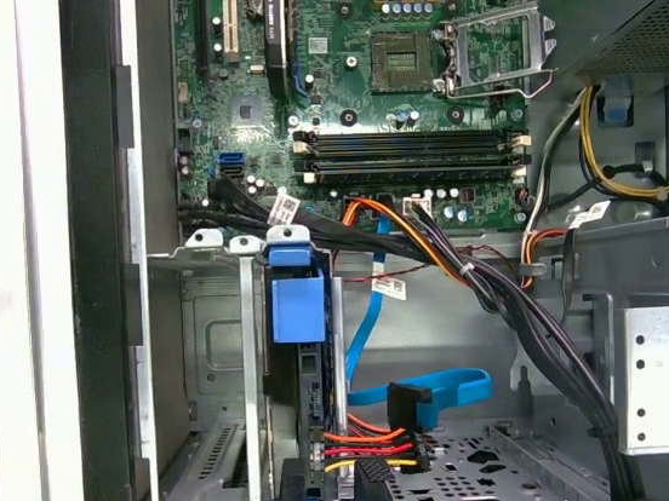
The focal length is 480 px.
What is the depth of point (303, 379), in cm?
20.4
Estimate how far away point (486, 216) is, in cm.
33.9
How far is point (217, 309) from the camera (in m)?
0.348
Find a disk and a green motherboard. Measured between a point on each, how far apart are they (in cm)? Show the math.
Disk: pixel (307, 401), depth ≈ 20.4 cm
Green motherboard: pixel (377, 85), depth ≈ 33.4 cm
Offset across the image ≈ 19.9 cm
Depth offset = 33.4 - 20.4 = 13.0 cm
Straight-line distance = sqrt(offset across the image^2 + depth offset^2) = sqrt(19.9^2 + 13.0^2) = 23.8 cm
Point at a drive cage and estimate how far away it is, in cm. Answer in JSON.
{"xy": [249, 363], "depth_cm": 20.1}
